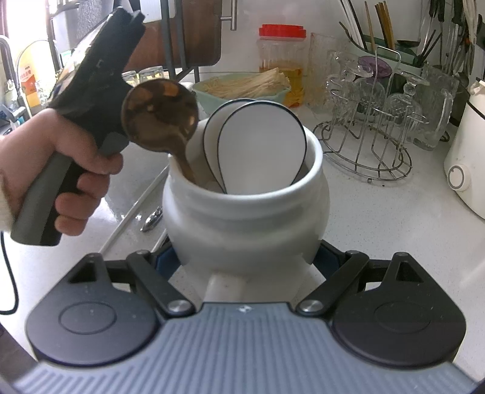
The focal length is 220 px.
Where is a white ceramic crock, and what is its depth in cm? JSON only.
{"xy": [251, 248], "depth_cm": 7.6}
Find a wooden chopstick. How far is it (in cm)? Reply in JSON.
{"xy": [371, 32], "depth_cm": 31.3}
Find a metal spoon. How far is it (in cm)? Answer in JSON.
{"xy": [159, 111], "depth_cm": 7.0}
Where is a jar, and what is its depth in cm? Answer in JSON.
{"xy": [280, 43], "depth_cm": 34.2}
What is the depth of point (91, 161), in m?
0.130
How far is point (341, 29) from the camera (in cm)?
36.1
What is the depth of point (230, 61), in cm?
46.0
